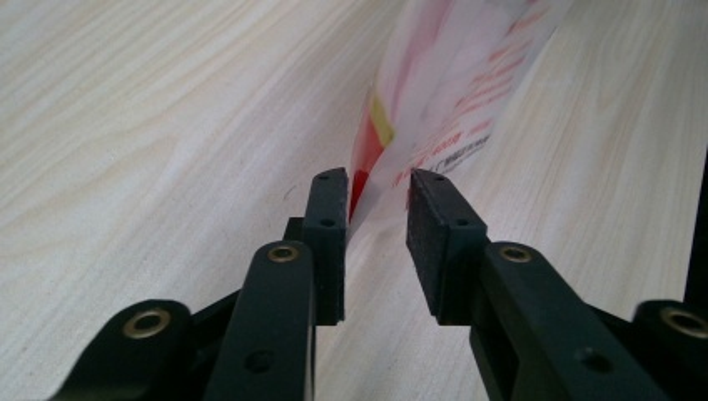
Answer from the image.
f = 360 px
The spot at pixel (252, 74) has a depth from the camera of 18.8 cm.
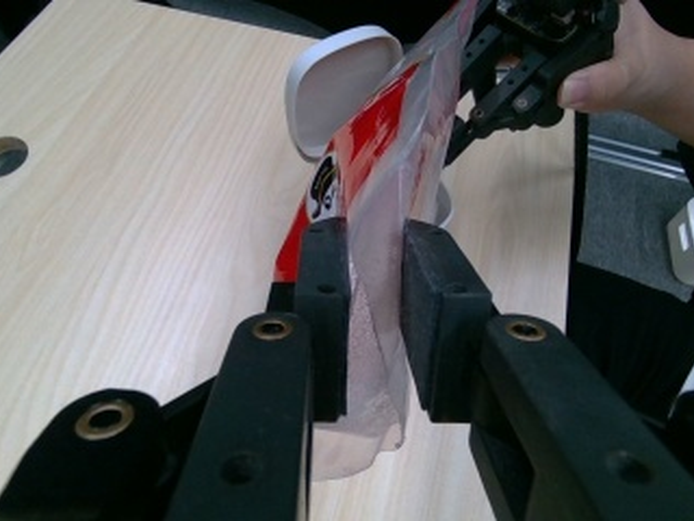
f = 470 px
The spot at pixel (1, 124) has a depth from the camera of 44.5 cm.
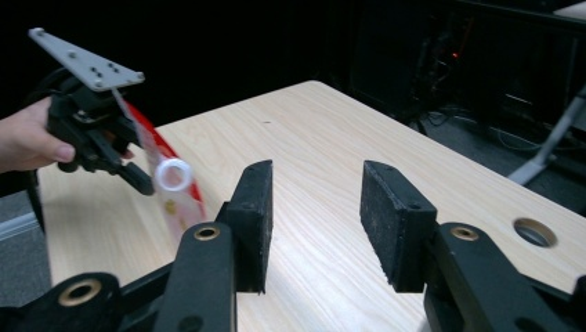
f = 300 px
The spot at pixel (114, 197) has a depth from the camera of 43.4 cm.
